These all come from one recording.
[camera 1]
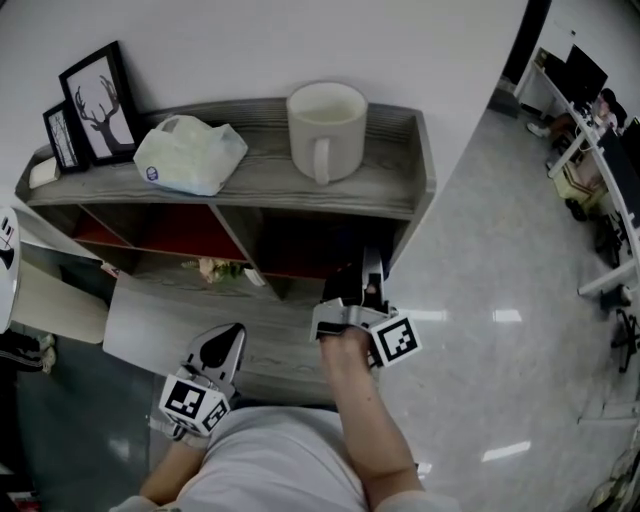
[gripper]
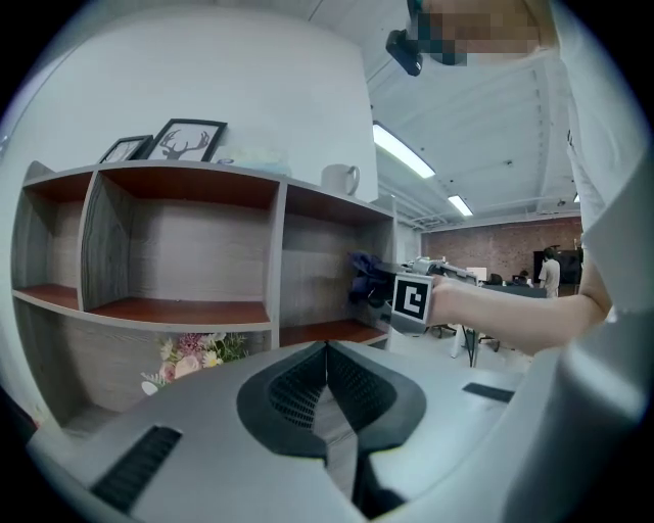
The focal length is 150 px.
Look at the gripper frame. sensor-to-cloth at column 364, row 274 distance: 12.4in.
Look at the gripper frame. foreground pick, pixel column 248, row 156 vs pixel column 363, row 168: Pixel column 248, row 156.
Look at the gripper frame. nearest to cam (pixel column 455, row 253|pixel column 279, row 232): Pixel column 279, row 232.
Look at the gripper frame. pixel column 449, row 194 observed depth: 107.7in.
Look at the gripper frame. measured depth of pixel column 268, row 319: 8.6in.
